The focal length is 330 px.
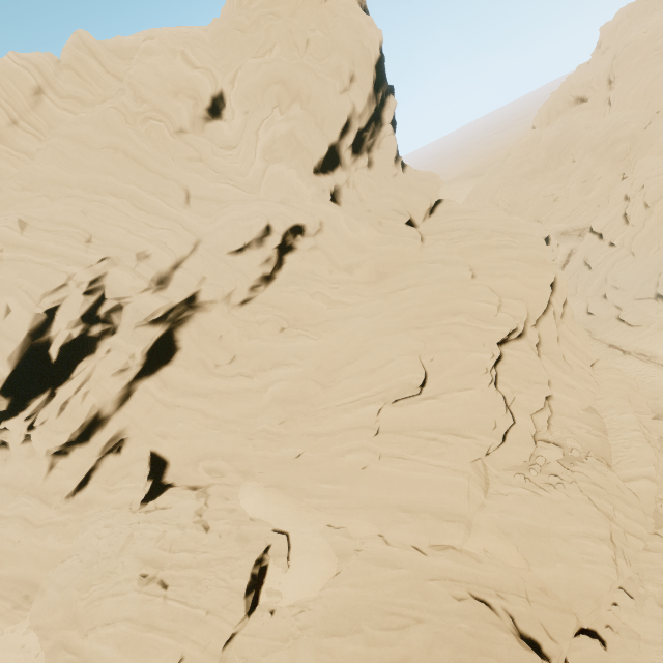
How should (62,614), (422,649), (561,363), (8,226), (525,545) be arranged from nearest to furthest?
1. (422,649)
2. (525,545)
3. (62,614)
4. (8,226)
5. (561,363)

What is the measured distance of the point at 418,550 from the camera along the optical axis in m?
15.9

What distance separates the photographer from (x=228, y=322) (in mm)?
23438

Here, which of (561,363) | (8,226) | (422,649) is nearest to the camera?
(422,649)

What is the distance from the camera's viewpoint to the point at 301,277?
2439 cm

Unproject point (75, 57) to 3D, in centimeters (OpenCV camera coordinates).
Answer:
(-1992, -2128, 2575)

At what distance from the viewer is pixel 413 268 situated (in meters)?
23.4

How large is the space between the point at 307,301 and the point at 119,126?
19050 mm

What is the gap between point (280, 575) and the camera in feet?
54.4

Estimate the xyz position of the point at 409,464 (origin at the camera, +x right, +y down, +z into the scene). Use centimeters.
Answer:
(428, 728, 1812)

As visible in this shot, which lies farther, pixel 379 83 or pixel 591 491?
pixel 379 83

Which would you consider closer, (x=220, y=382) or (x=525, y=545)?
(x=525, y=545)

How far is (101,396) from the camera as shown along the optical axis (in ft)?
68.9

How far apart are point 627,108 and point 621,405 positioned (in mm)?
70667

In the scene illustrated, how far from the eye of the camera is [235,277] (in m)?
23.0

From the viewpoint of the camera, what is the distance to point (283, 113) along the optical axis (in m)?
23.1

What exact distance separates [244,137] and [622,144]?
67.8 m

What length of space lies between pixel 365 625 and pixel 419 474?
6860 mm

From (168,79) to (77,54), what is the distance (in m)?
8.44

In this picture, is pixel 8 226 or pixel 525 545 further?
pixel 8 226

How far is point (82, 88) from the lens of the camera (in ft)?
85.2

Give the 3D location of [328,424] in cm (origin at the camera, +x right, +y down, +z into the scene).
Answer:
(-16, 563, 2014)

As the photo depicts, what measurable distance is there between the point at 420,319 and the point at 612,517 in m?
14.5
